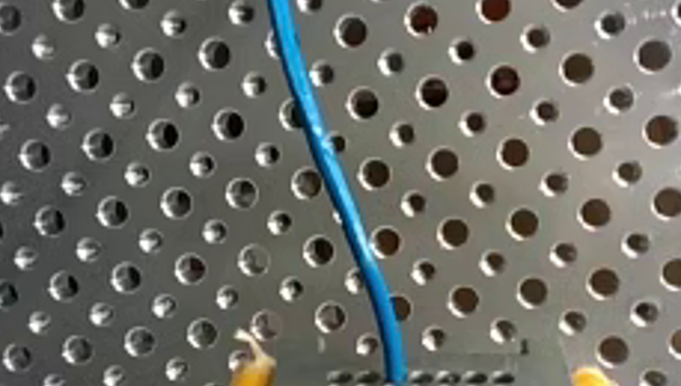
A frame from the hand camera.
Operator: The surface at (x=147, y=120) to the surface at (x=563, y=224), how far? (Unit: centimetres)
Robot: approx. 12.3 cm
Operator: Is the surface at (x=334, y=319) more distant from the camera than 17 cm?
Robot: yep
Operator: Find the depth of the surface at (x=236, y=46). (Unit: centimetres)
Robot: approx. 25.9 cm
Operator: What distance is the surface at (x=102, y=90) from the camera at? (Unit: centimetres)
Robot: approx. 26.8 cm
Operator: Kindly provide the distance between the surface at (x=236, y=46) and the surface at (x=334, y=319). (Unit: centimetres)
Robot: approx. 8.3 cm
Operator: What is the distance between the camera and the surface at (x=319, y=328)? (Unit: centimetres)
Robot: approx. 26.2 cm
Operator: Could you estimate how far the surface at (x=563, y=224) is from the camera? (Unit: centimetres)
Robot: approx. 24.3 cm
